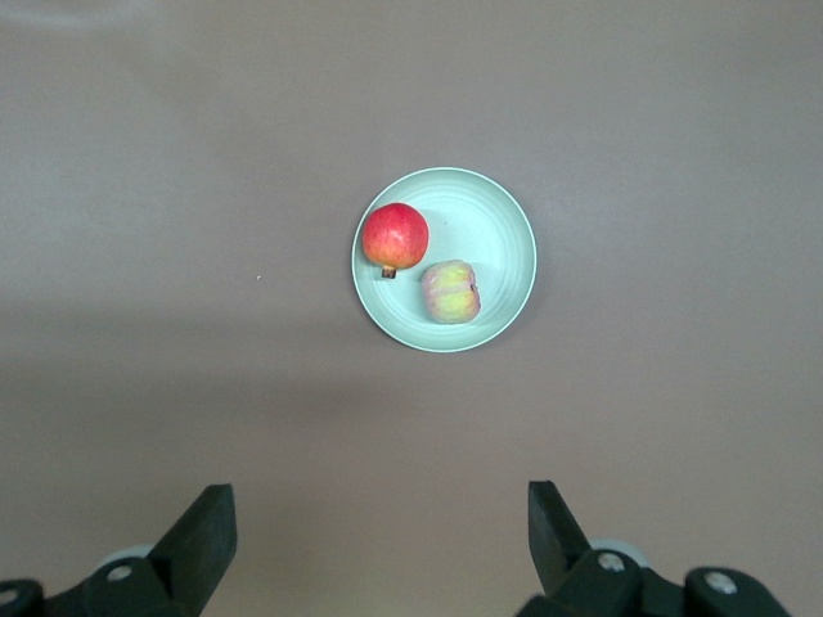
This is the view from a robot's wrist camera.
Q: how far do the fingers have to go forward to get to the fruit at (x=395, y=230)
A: Something like 416 mm.
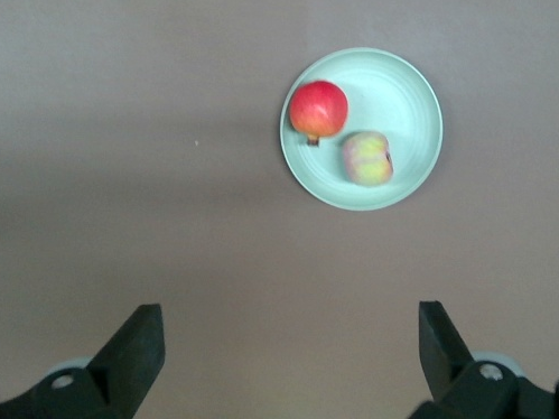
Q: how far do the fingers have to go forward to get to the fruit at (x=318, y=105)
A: Something like 403 mm.
